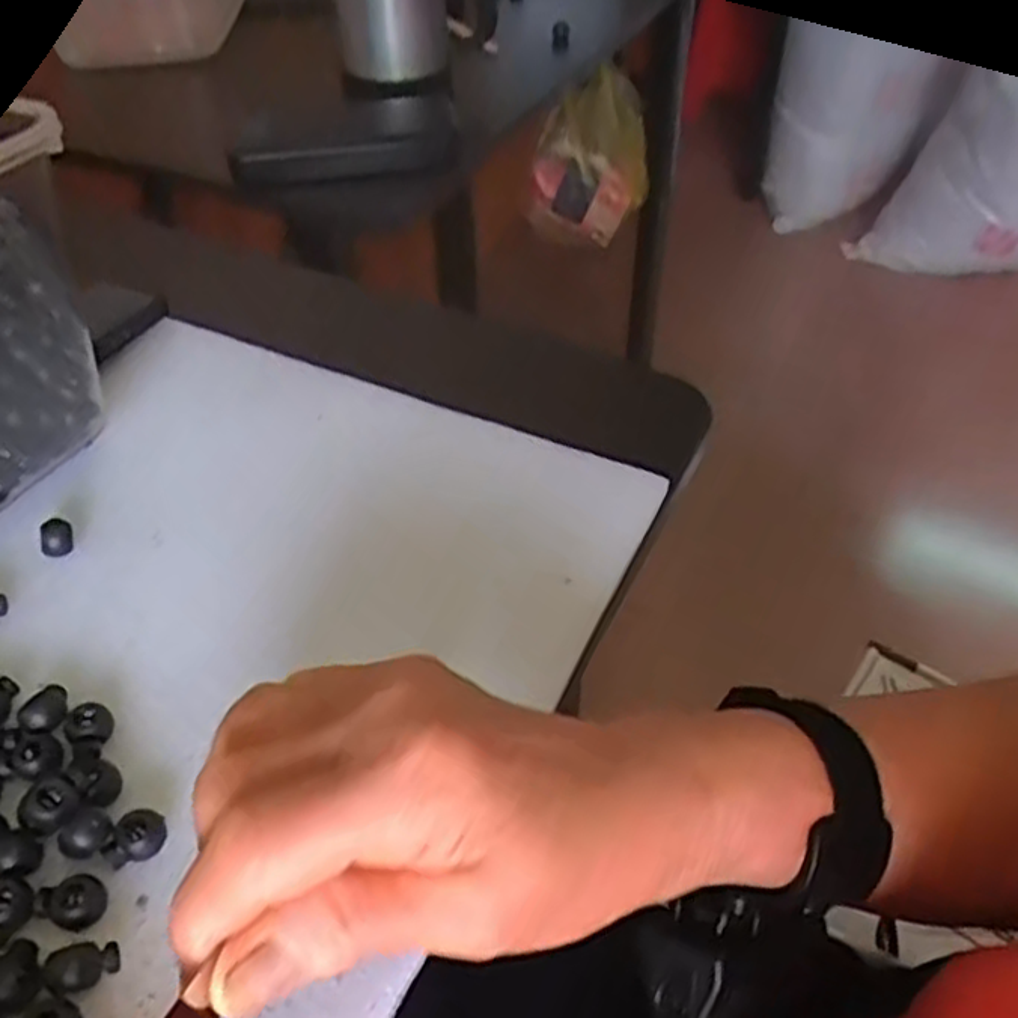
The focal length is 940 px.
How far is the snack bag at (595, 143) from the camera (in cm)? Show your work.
Opposite edges: (609, 62), (601, 247)
True span ≈ 23.8 cm
Span in pixels = √((609 - 601)² + (247 - 62)²) = 185 px
Distance = focal length · true span / span in pixels = 940 · 23.8 / 185 = 120.9 cm
